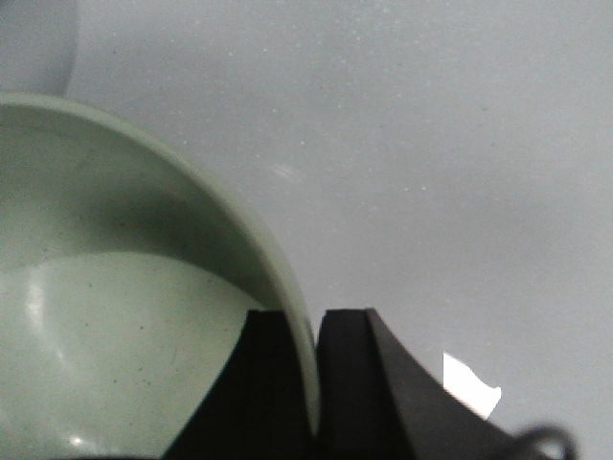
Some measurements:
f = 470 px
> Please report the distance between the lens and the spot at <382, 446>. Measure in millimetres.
~73 millimetres
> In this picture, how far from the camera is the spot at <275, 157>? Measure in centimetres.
~16.2 centimetres
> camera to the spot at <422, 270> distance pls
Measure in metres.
~0.155 metres
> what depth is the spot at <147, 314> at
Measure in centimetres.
~14.3 centimetres
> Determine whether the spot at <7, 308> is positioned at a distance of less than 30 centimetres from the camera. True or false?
true
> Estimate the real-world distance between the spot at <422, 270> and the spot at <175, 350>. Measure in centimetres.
~8.2 centimetres
